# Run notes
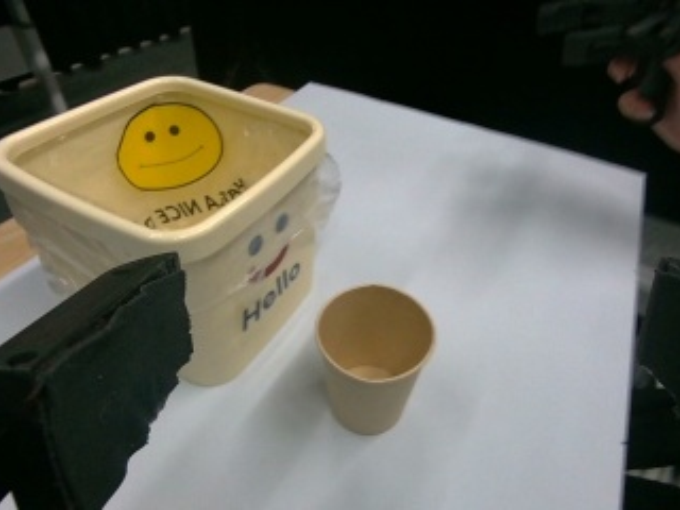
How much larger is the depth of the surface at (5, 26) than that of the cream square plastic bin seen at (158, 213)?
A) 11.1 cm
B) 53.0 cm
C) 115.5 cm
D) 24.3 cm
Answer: C
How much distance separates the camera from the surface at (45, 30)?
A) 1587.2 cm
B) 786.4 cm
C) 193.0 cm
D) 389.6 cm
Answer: C
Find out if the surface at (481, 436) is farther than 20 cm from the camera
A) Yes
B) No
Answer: A
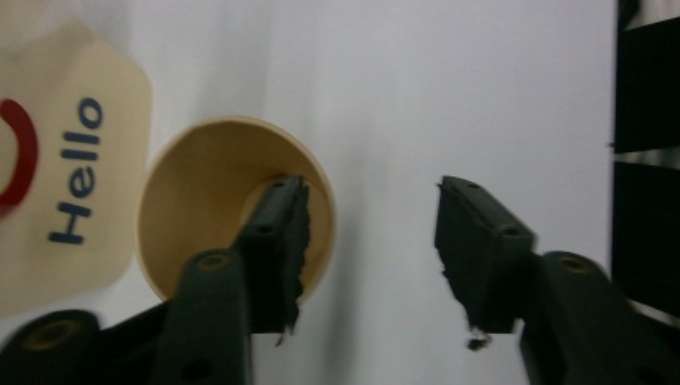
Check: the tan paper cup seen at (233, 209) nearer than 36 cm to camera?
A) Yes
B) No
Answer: A
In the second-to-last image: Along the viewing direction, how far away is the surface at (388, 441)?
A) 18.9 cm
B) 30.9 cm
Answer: B
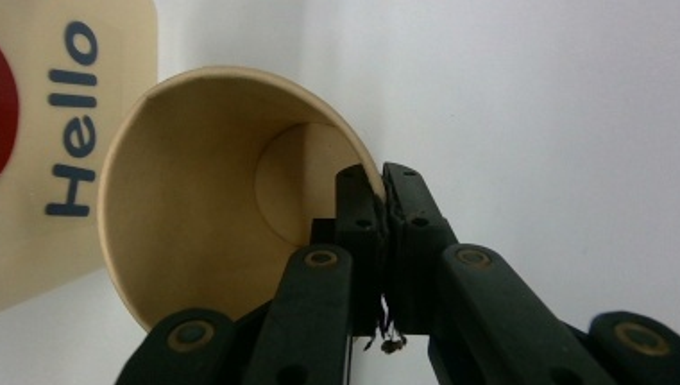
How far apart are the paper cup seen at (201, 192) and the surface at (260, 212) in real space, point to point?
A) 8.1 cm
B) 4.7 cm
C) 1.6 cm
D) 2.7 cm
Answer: B
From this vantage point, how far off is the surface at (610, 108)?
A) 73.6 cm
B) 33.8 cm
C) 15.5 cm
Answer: C
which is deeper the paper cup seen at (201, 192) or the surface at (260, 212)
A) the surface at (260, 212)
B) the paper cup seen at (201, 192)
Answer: A
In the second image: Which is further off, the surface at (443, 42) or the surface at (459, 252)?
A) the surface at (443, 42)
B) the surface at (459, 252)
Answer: A
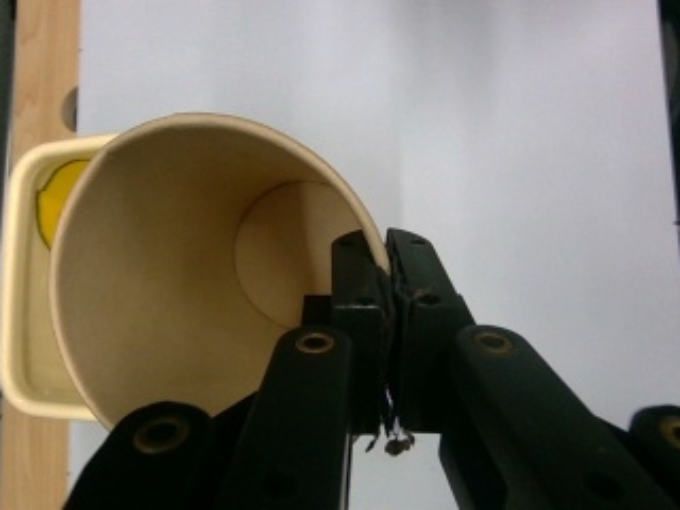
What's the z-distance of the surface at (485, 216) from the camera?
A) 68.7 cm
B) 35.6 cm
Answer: B
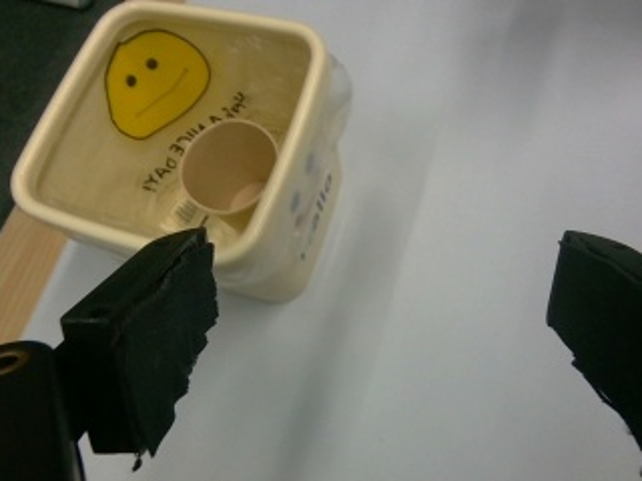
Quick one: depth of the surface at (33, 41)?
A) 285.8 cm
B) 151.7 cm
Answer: B
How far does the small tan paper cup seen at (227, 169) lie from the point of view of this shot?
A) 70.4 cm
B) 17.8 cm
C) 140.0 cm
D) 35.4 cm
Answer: D
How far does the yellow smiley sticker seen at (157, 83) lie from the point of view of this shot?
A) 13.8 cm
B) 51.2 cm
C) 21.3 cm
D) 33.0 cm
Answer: D
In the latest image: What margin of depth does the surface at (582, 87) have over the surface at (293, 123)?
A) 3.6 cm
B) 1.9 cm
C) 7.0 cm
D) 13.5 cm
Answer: D
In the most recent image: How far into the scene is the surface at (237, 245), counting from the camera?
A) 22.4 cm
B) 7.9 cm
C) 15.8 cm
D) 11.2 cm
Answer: A
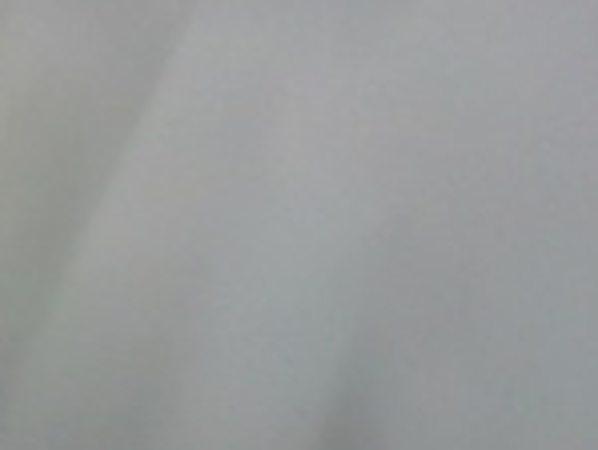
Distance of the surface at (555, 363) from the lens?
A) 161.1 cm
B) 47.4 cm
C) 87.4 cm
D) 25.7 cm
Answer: D
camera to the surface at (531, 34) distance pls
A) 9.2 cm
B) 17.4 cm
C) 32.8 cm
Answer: C
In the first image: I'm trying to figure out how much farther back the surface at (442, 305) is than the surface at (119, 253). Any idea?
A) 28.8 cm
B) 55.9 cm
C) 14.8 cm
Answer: C
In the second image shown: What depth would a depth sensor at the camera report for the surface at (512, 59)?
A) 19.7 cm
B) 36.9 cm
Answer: A
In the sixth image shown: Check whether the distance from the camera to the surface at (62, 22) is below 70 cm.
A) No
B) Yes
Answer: B
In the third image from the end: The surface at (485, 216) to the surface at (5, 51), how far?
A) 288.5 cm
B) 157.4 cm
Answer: B
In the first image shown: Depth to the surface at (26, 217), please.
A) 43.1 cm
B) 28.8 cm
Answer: B
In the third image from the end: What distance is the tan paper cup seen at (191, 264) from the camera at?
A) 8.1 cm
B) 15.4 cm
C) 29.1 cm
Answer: B
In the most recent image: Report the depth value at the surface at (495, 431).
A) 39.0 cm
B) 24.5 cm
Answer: B
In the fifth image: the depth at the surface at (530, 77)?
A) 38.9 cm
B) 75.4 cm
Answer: A
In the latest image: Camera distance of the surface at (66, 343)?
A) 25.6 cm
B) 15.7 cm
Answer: A
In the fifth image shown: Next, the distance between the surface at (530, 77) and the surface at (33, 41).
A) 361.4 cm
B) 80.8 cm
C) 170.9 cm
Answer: C
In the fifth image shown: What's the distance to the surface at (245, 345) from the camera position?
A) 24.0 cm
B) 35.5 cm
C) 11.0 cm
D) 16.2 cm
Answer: B
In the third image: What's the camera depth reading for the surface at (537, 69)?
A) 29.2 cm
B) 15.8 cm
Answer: B
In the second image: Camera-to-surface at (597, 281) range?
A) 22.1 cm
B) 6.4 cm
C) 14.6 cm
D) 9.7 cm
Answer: B
